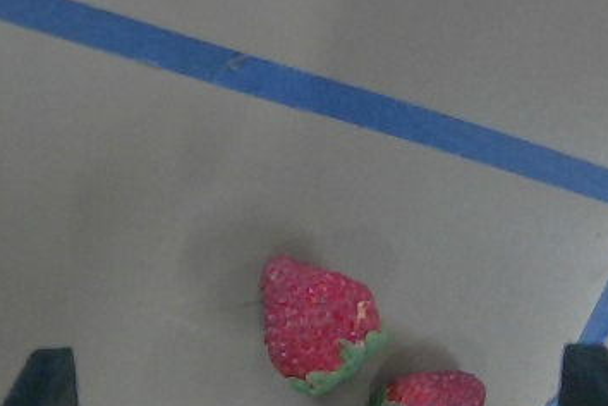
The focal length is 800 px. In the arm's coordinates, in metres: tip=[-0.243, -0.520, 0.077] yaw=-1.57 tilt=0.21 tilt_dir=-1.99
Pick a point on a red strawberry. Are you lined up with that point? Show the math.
Red strawberry: pixel (322, 331)
Going straight down, the gripper lands at: (258, 248)
Error right in the picture ≈ 0.011 m
Error up in the picture ≈ -0.013 m
Picture right, in the arm's axes = (cos(yaw), sin(yaw)) = (cos(-1.57), sin(-1.57)) = (0.001, -1.000)
Picture up, in the arm's axes = (-sin(yaw), cos(yaw)) = (1.000, 0.001)
Move = error right × picture right + error up × picture up = 0.011 × (0.001, -1.000) + (-0.013) × (1.000, 0.001) = (-0.013, -0.011) m
Target = tip + move = (-0.243, -0.520) + (-0.013, -0.011) = (-0.256, -0.531) m
Distance to move = √((-0.013)² + (-0.011)²) = 0.017 m
Lined up (within 0.02 m)? 0.017 < 0.02, so yes
